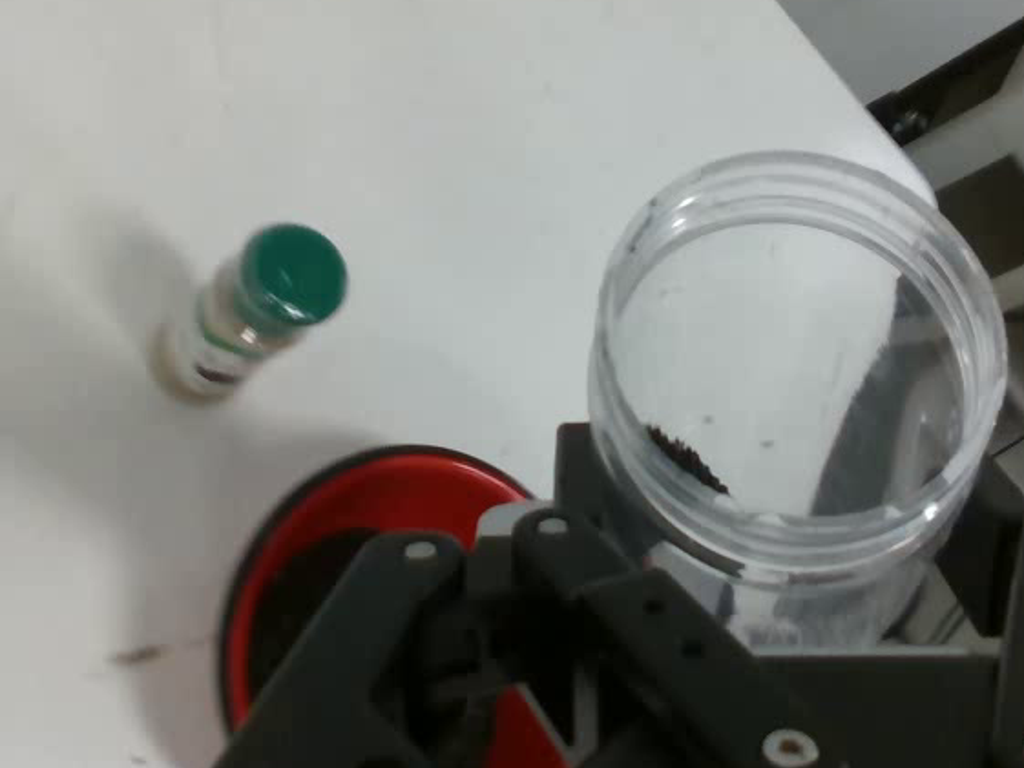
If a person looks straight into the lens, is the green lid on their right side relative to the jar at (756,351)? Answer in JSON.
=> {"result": "yes"}
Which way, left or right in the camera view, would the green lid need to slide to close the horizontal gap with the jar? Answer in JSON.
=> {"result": "right"}
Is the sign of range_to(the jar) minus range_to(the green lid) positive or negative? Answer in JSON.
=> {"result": "negative"}
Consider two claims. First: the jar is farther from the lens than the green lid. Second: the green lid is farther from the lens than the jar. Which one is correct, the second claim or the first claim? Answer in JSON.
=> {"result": "the second claim"}
